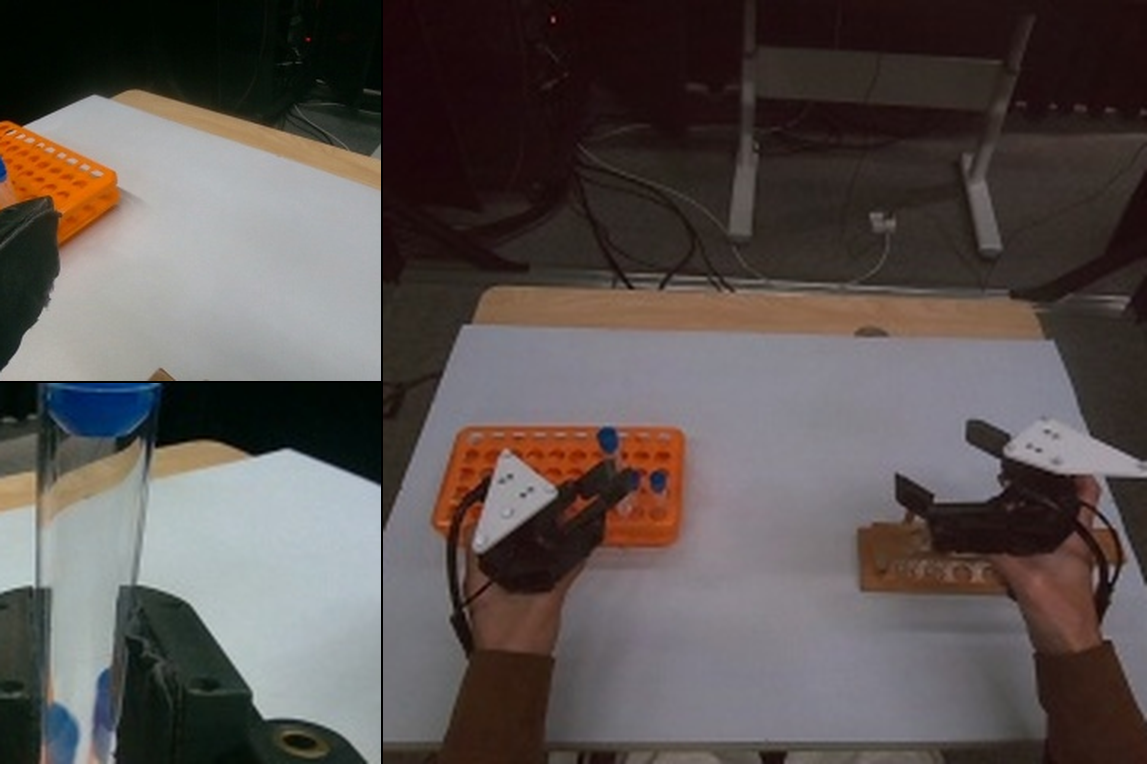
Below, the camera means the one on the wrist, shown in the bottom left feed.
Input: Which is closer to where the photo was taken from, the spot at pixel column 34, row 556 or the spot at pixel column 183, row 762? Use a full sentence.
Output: Depth-wise, of the spot at pixel column 34, row 556 and the spot at pixel column 183, row 762, the nearer is the spot at pixel column 183, row 762.
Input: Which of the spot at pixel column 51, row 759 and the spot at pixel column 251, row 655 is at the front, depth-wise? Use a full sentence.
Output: Out of the spot at pixel column 51, row 759 and the spot at pixel column 251, row 655, closest to the camera is the spot at pixel column 51, row 759.
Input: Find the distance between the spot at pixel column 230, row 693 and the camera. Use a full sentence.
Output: The distance from the camera to the spot at pixel column 230, row 693 comes out to 7.7 centimeters.
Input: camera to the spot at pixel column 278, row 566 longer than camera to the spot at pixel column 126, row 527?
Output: yes
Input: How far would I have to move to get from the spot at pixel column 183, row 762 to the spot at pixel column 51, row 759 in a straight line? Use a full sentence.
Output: From the spot at pixel column 183, row 762 to the spot at pixel column 51, row 759 it is 1.8 centimeters.
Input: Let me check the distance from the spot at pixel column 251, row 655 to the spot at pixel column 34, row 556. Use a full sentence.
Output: A straight line from the spot at pixel column 251, row 655 to the spot at pixel column 34, row 556 would be 15.4 centimeters long.
